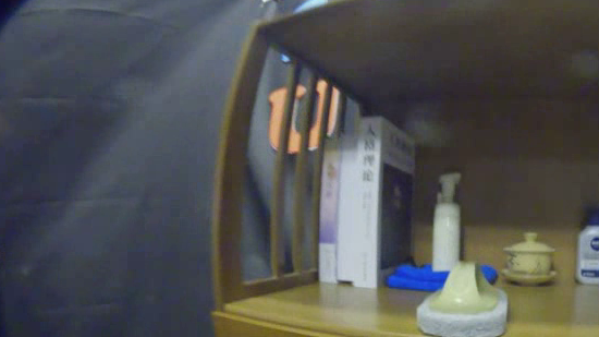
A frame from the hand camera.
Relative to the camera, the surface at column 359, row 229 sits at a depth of 47.0 centimetres.
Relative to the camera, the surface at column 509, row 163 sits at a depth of 51.0 centimetres.
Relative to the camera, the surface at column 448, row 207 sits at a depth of 50.8 centimetres.
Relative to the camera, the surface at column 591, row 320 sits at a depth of 20.1 centimetres.
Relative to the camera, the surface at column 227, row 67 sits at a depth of 140.2 centimetres.
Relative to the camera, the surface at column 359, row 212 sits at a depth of 47.6 centimetres.
